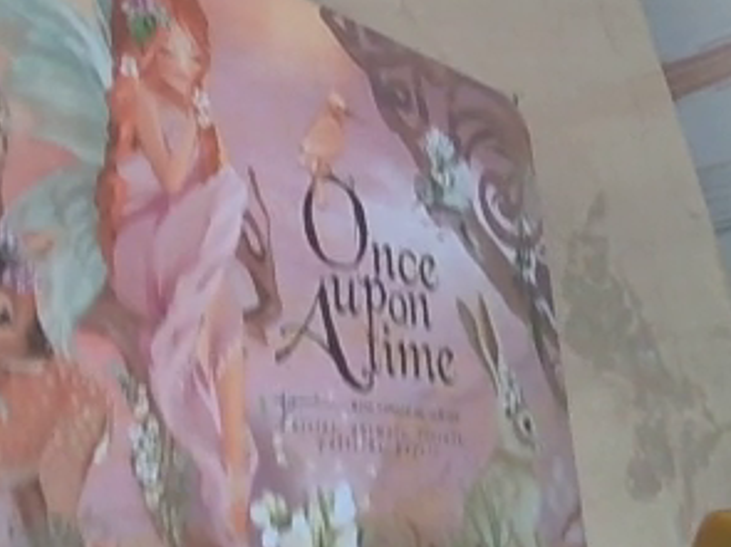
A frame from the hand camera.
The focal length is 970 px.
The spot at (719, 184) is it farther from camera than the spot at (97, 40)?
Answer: Yes
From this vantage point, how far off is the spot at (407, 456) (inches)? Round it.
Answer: 11
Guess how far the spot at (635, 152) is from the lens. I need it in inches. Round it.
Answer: 26
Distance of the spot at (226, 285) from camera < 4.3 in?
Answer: No
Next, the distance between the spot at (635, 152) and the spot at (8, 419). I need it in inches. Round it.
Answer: 21
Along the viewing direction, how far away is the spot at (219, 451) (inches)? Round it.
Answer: 9
